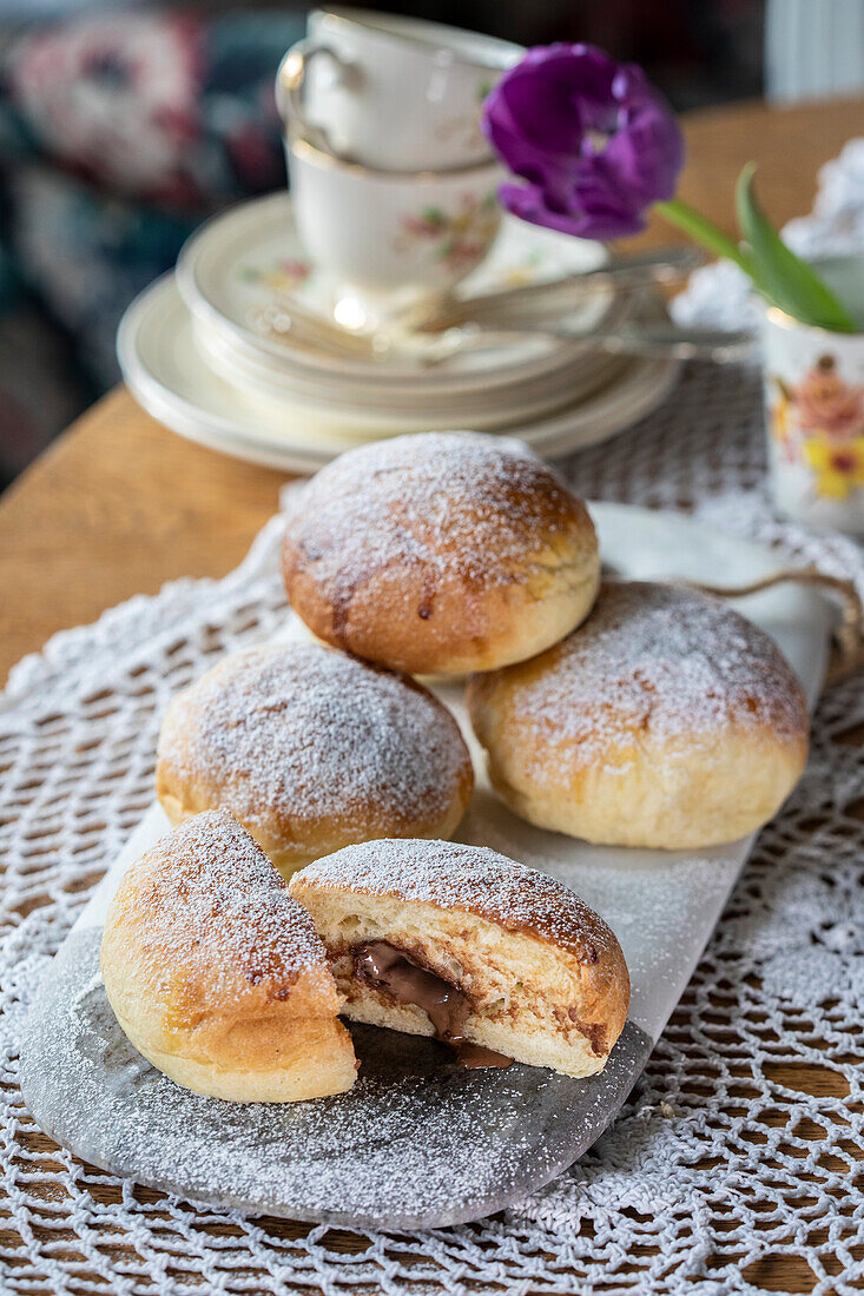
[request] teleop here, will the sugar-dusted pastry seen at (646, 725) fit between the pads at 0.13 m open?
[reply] yes
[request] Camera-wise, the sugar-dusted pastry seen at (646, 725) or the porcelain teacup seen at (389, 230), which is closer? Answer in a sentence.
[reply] Pretty sure it's the sugar-dusted pastry.
